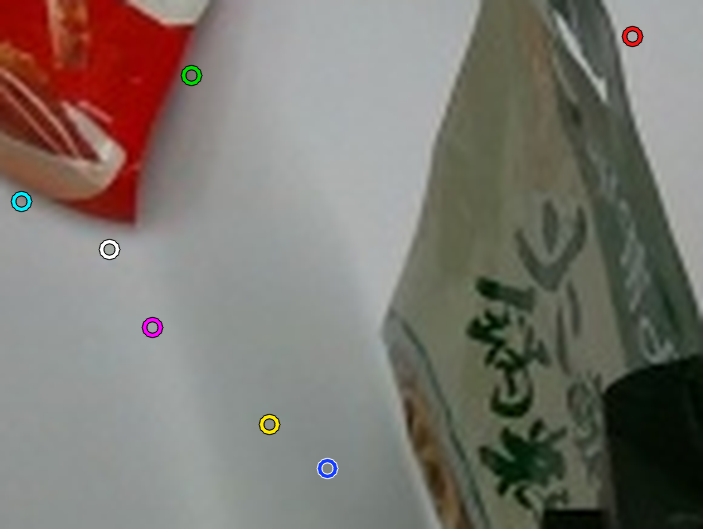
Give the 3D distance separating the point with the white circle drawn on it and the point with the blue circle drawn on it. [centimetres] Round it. 9 centimeters
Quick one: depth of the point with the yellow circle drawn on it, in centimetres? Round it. 30 centimeters
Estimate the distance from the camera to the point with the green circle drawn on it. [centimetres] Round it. 34 centimeters
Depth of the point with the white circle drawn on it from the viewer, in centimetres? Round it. 32 centimeters
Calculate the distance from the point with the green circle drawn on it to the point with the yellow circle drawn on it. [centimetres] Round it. 11 centimeters
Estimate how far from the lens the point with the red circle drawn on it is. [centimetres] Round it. 35 centimeters
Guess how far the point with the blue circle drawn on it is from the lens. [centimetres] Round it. 29 centimeters
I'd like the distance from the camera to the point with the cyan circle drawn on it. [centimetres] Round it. 32 centimeters
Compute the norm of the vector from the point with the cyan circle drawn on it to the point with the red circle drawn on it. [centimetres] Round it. 19 centimeters
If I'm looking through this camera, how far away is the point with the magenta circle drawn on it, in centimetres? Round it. 31 centimeters
